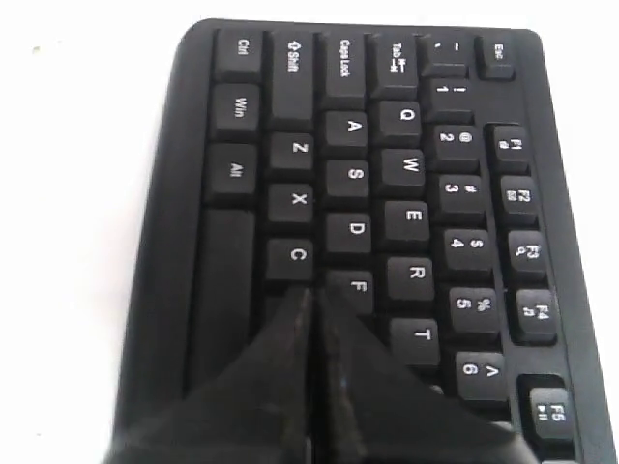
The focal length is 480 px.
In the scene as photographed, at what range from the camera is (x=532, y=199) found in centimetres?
16.1

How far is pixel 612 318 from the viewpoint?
166 millimetres

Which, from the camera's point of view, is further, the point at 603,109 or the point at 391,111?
the point at 603,109

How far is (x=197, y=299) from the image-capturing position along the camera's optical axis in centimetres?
14.8

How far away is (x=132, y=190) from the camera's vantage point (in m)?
0.175

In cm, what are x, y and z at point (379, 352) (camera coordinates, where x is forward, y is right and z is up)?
(8.4, 1.2, -2.4)

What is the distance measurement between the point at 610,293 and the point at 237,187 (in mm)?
135

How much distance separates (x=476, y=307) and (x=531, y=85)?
89mm

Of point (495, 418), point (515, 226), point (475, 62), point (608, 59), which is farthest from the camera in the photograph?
point (608, 59)

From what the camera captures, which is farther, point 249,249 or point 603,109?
point 603,109

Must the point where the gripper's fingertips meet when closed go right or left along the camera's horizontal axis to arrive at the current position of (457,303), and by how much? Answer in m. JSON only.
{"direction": "right", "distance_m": 0.045}

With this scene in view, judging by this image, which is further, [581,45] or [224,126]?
[581,45]

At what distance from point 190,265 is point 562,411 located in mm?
119

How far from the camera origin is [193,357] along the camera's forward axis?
0.142 m

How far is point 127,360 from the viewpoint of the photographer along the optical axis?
0.481 feet

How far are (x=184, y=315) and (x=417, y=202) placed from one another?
3.27 inches

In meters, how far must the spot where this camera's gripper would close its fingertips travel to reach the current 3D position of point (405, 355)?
0.036

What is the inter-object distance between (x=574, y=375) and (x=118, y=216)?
6.21 inches

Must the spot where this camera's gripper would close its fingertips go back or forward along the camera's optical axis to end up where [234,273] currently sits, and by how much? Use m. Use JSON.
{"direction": "forward", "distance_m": 0.029}

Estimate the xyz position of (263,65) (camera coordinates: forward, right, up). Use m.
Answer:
(0.176, -0.017, 0.055)

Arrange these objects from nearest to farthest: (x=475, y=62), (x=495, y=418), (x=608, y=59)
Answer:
(x=495, y=418)
(x=475, y=62)
(x=608, y=59)

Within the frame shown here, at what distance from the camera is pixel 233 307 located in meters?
0.146

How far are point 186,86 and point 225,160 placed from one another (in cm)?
3.5

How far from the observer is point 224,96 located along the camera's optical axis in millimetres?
170

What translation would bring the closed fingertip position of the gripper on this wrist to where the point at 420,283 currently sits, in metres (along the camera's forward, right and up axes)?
(0.030, 0.033, 0.012)

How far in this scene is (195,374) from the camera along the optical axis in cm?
14.1

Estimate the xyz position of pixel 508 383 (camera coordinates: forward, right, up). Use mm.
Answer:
(144, 60, -51)
